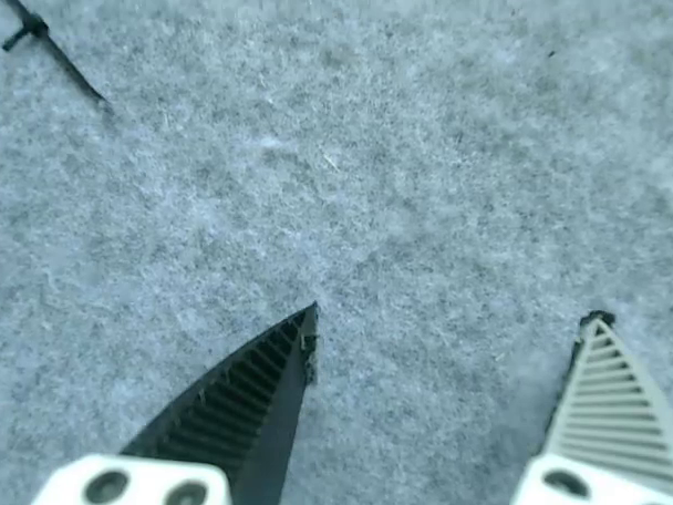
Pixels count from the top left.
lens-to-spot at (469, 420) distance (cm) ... 13.2
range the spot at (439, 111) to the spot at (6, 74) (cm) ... 12.8
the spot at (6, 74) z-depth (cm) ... 14.7
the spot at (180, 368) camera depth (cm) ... 13.9
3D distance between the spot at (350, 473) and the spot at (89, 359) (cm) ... 7.9
